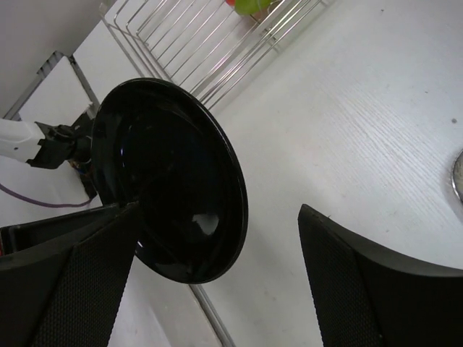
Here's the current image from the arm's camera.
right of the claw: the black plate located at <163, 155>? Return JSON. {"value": false}
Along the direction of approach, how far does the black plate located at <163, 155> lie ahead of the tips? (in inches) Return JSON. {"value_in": 2.5}
